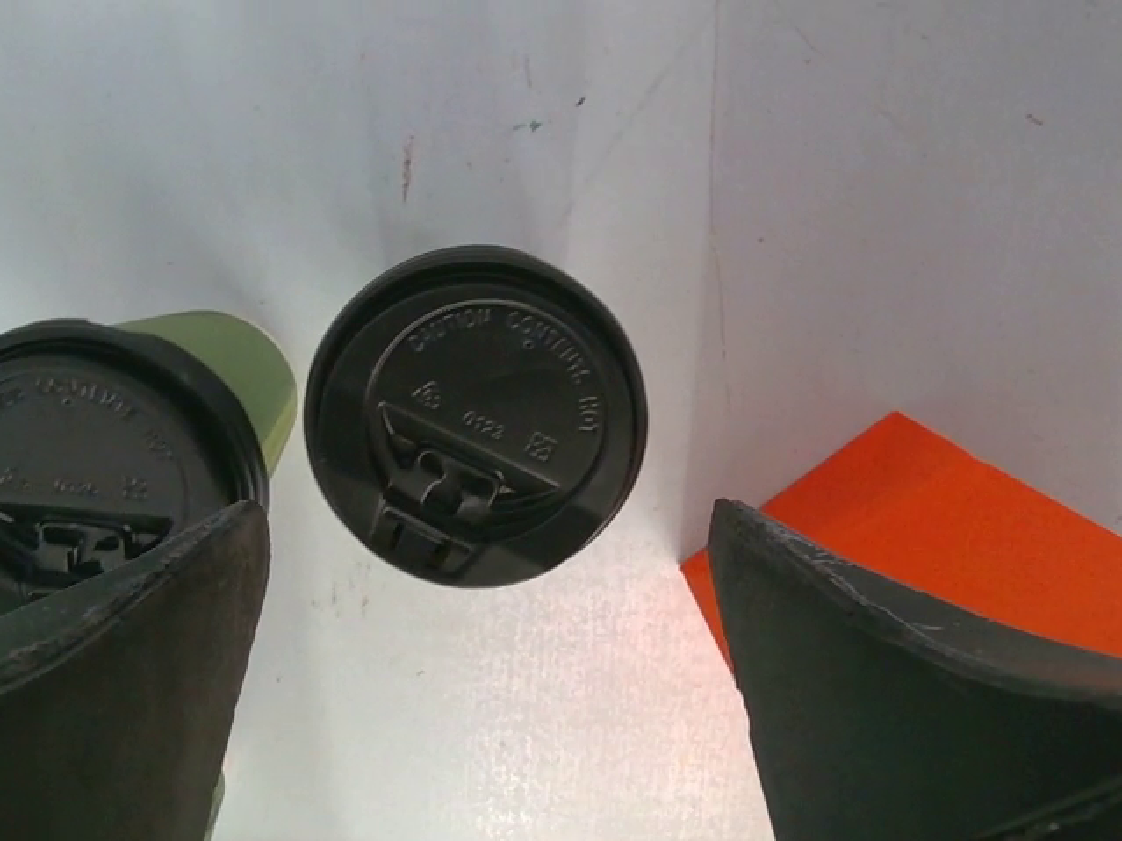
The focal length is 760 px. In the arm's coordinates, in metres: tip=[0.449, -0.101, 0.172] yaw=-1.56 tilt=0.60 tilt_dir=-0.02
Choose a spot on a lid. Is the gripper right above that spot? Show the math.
Lid: pixel (473, 390)
Going straight down, the gripper lands at: (486, 451)
Gap right in the picture ~ -0.003 m
Gap up in the picture ~ 0.016 m
Picture right, in the arm's axes = (cos(yaw), sin(yaw)) = (cos(-1.56), sin(-1.56)) = (0.011, -1.000)
Picture up, in the arm's axes = (-sin(yaw), cos(yaw)) = (1.000, 0.011)
Move = gap right * picture right + gap up * picture up = -0.003 * (0.011, -1.000) + 0.016 * (1.000, 0.011) = (0.016, 0.003) m
New position = tip + move = (0.449, -0.101) + (0.016, 0.003) = (0.465, -0.098) m
Distance to move = sqrt(0.016**2 + 0.003**2) = 0.016 m
Lined up (within 0.02 m)? 0.016 < 0.02, so yes
